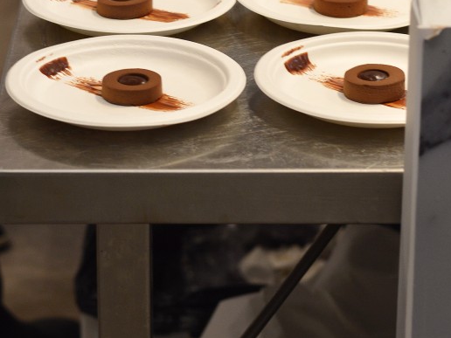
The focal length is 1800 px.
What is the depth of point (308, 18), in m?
1.850
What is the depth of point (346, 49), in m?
1.806
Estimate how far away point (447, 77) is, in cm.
162.6
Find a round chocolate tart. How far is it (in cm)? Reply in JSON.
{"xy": [131, 87], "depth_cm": 173.5}
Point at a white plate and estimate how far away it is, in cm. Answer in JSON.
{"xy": [121, 51], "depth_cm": 181.1}
